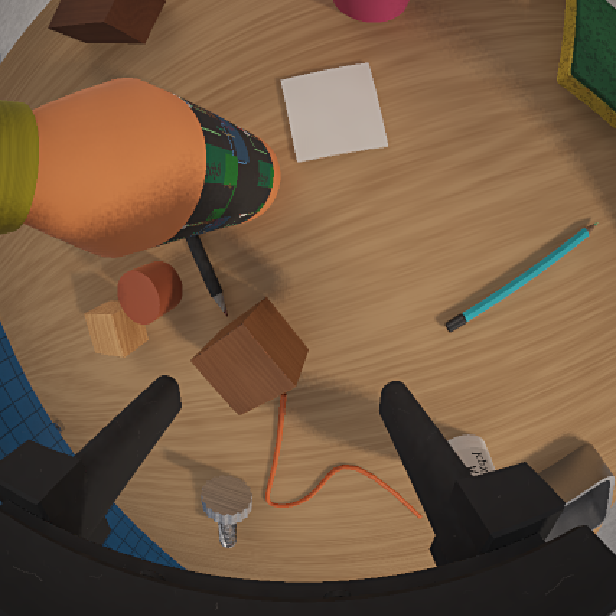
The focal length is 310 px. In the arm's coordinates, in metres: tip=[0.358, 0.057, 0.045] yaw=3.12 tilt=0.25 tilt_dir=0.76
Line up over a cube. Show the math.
Cube: pixel (253, 358)
Spot straight below the gripper: (303, 340)
Offset right in the image ~ -0.019 m
Offset up in the image ~ 0.009 m (measured parallel to the ground, though from here the point appears below the landing spot)
Image right, in the arm's axes = (cos(yaw), sin(yaw)) = (cos(3.12), sin(3.12)) = (-1.000, 0.022)
Image up, in the arm's axes = (-sin(yaw), cos(yaw)) = (-0.022, -1.000)
Move = offset right * image right + offset up * image up = -0.019 * (-1.000, 0.022) + 0.009 * (-0.022, -1.000) = (0.019, -0.009) m
New position = tip + move = (0.358, 0.057) + (0.019, -0.009) = (0.377, 0.048) m
Distance to move = sqrt(0.019**2 + (-0.009)**2) = 0.021 m
Lined up before moving (within 0.02 m)? 0.021 >= 0.02, so no
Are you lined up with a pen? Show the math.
Pen: pixel (207, 271)
Spot straight below the gripper: (303, 340)
Offset right in the image ~ -0.061 m
Offset up in the image ~ 0.045 m
Image right, in the arm's axes = (cos(yaw), sin(yaw)) = (cos(3.12), sin(3.12)) = (-1.000, 0.022)
Image up, in the arm's axes = (-sin(yaw), cos(yaw)) = (-0.022, -1.000)
Move = offset right * image right + offset up * image up = -0.061 * (-1.000, 0.022) + 0.045 * (-0.022, -1.000) = (0.060, -0.046) m
New position = tip + move = (0.358, 0.057) + (0.060, -0.046) = (0.418, 0.011) m
Distance to move = sqrt(0.060**2 + (-0.046)**2) = 0.076 m
Lined up (within 0.02 m)? 0.076 >= 0.02, so no
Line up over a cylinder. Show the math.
Cylinder: pixel (149, 292)
Spot straight below the gripper: (303, 340)
Offset right in the image ~ -0.094 m
Offset up in the image ~ 0.035 m
Image right, in the arm's axes = (cos(yaw), sin(yaw)) = (cos(3.12), sin(3.12)) = (-1.000, 0.022)
Image up, in the arm's axes = (-sin(yaw), cos(yaw)) = (-0.022, -1.000)
Move = offset right * image right + offset up * image up = -0.094 * (-1.000, 0.022) + 0.035 * (-0.022, -1.000) = (0.093, -0.037) m
New position = tip + move = (0.358, 0.057) + (0.093, -0.037) = (0.451, 0.020) m
Distance to move = sqrt(0.093**2 + (-0.037)**2) = 0.100 m
Lined up before moving (within 0.02 m)? 0.100 >= 0.02, so no
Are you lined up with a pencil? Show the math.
Pencil: pixel (518, 280)
Spot straight below the gripper: (303, 340)
Offset right in the image ~ 0.135 m
Offset up in the image ~ 0.050 m
Image right, in the arm's axes = (cos(yaw), sin(yaw)) = (cos(3.12), sin(3.12)) = (-1.000, 0.022)
Image up, in the arm's axes = (-sin(yaw), cos(yaw)) = (-0.022, -1.000)
Move = offset right * image right + offset up * image up = 0.135 * (-1.000, 0.022) + 0.050 * (-0.022, -1.000) = (-0.136, -0.047) m
New position = tip + move = (0.358, 0.057) + (-0.136, -0.047) = (0.222, 0.010) m
Distance to move = sqrt((-0.136)**2 + (-0.047)**2) = 0.144 m
Lined up (within 0.02 m)? 0.144 >= 0.02, so no
